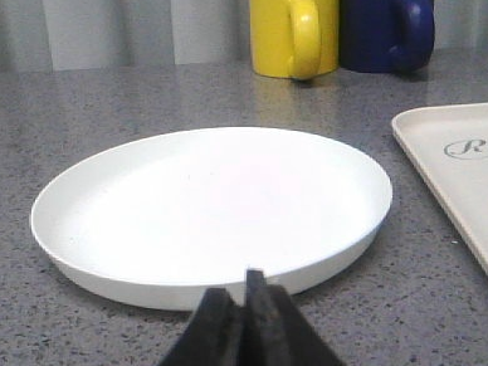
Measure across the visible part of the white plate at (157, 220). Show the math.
Real size ≈ 17.2 cm
Edge pixels: (39, 243), (390, 188)
Apparent size = √((390 − 39)² + (243 − 188)²) = 355 px
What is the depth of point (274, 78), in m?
0.596
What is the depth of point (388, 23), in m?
0.558
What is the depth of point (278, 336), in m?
0.096
